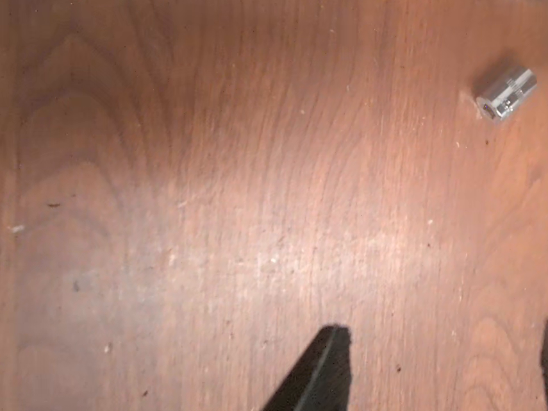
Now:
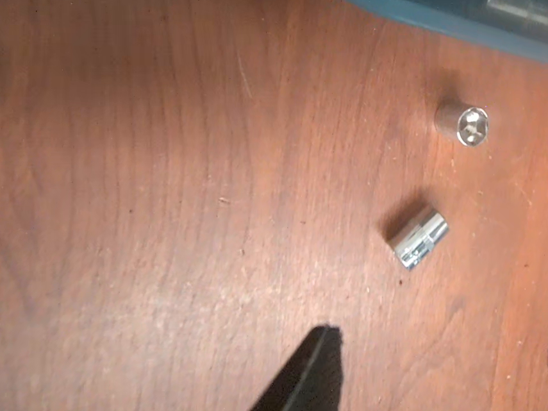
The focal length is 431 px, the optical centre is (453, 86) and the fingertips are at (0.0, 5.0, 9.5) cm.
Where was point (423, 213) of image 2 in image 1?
[511, 70]
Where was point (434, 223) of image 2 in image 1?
[523, 76]
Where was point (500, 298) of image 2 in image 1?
out of view
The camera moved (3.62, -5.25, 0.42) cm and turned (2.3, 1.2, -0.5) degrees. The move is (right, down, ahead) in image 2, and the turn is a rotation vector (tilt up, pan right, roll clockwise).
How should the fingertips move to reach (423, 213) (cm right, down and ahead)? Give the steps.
Match in image 1: (511, 70)
Lens distortion: small, but non-square pixels can throw off triangulation
Estimated depth ≈ 19.5 cm
Right of the camera ≈ -1.3 cm
Down from the camera ≈ 5.3 cm
From the fingertips = (right, down, depth) - fingertips = (-1.3, 5.3, 19.5) - (0.0, 5.0, 9.5) = (-1.3, 0.3, 10.0) cm
Between the fingers? no
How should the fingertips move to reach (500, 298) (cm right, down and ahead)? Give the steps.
Match in image 1: out of view, so can't triangulate
Estimated depth ≈ 23.4 cm
Right of the camera ≈ 2.6 cm
Down from the camera ≈ 10.7 cm
From the fingertips = (right, down, depth) - fingertips = (2.6, 10.7, 23.4) - (0.0, 5.0, 9.5) = (2.6, 5.7, 13.9) cm
Between the fingers? no
